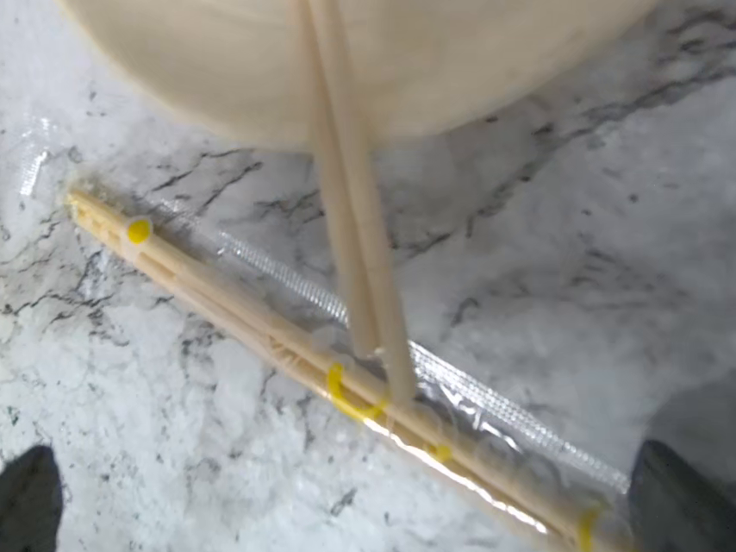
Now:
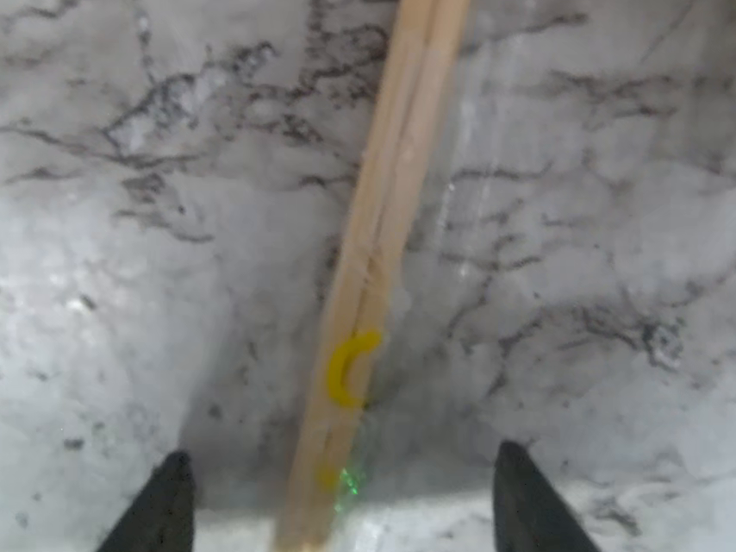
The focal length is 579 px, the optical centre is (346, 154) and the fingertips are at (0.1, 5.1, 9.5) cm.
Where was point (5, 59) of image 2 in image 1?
[38, 261]
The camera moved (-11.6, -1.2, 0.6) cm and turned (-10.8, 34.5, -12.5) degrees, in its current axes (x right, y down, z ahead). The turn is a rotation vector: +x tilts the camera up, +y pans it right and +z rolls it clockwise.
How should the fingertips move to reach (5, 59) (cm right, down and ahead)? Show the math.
In image 1: (38, 261)
Lens distortion: small
With the camera's turn undone = (38, 261) rotated by (10.8, -34.5, 12.5) degrees = (-779, -1)
Disparity in x = -779 − 5 = -784 px
Pixels from centre = -779 − 346 = -1125 px
Depth = (focal length × move right − pixels from centre × move ahead) ÷ disparity = (579 × (-11.6) − (-1125) × 0.6) ÷ (-784) = (-6716.4 − (-675)) ÷ (-784) = -6041.4 ÷ (-784) = 7.7 cm
Right of the camera = (x − centre x) × depth ÷ focal length = (5 − 346) × 7.7 ÷ 579 = -4.5 cm
Down from the camera = (y − centre y) × depth ÷ focal length = (59 − 154) × 7.7 ÷ 579 = -1.3 cm
From the fingertips = (right, down, depth) − fingertips = (-4.5, -1.3, 7.7) − (0.1, 5.1, 9.5) = (-4.6, -6.4, -1.8) cm
Between the fingers? no
